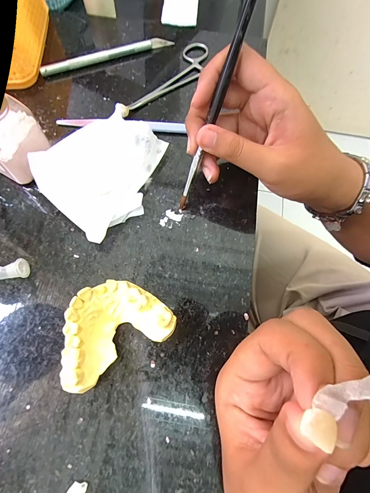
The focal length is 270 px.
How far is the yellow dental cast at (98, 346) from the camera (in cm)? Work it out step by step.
Edge pixels: (60, 383), (171, 311)
True span parallel to the image plane ≈ 8.3 cm
Apparent span = sqrt((171 - 60)^2 + (383 - 311)^2) = 132 px
Depth = focal length * true span / apparent span = 270 * 8.3 / 132 = 17.0 cm
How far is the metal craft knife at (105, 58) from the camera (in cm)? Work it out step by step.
Edge pixels: (40, 72), (168, 40)
True span parallel to the image plane ≈ 13.5 cm
Apparent span = sqrt((168 - 40)^2 + (72 - 40)^2) = 132 px
Depth = focal length * true span / apparent span = 270 * 13.5 / 132 = 27.6 cm
